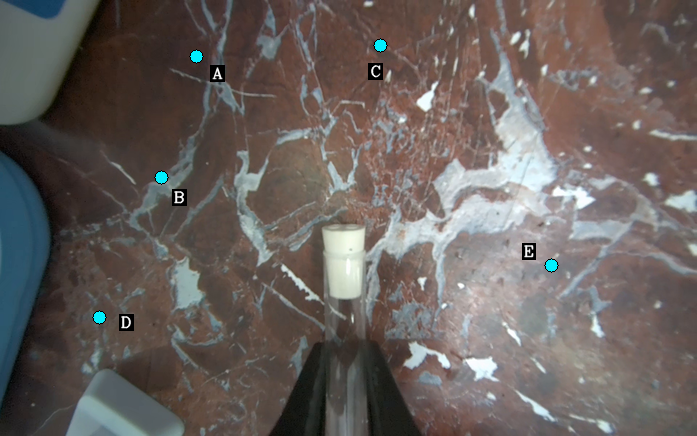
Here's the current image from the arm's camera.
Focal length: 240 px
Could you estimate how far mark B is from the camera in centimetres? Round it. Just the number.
10

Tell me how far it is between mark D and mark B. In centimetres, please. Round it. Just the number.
7

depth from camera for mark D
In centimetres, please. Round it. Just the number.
11

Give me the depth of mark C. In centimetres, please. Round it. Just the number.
8

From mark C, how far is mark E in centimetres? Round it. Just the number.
9

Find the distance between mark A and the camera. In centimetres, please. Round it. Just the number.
9

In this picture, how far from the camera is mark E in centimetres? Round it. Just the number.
9

